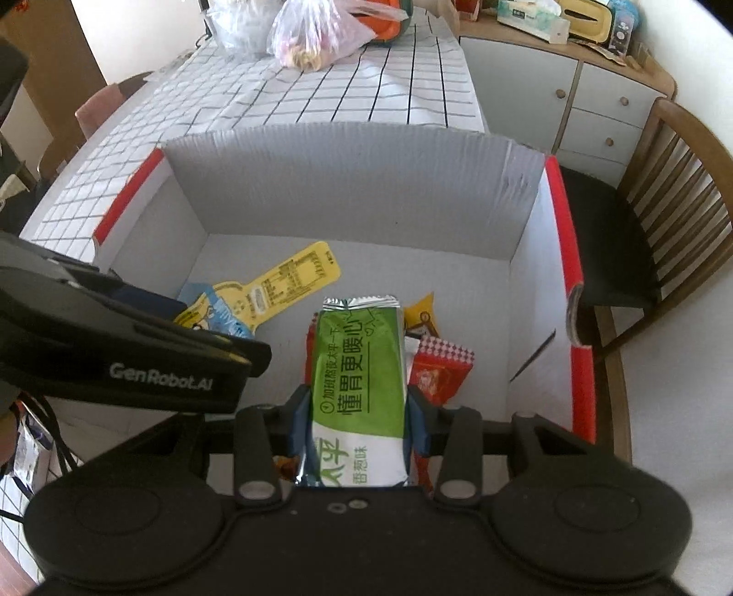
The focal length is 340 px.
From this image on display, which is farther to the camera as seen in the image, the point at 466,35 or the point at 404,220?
the point at 466,35

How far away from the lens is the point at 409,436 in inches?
4.60

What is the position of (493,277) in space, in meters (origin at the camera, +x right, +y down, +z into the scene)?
(0.101, -0.026, 0.246)

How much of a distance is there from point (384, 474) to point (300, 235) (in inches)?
8.48

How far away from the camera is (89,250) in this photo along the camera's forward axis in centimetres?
31.9

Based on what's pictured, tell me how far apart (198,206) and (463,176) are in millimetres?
218

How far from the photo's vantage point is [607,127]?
1.981 feet

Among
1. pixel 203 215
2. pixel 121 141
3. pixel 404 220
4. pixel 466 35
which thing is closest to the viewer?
pixel 404 220

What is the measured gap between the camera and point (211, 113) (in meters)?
0.429

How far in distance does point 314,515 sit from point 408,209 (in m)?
0.213

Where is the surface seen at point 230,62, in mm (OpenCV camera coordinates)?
(-291, -558, 569)

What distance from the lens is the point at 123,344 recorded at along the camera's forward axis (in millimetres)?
67

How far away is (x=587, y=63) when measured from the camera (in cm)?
48.3

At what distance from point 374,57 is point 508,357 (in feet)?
1.832

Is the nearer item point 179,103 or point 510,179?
point 510,179

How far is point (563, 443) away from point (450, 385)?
0.394 ft

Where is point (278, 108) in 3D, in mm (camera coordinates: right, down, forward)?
(-116, -286, 410)

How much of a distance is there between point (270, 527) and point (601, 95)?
3.102 feet

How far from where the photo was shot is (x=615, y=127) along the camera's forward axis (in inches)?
23.34

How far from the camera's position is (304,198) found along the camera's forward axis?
240 mm

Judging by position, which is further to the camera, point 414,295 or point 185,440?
point 414,295

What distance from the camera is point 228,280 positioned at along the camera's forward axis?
270mm

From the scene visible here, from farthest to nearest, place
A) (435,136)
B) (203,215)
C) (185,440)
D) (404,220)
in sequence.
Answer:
(203,215) > (404,220) > (435,136) > (185,440)
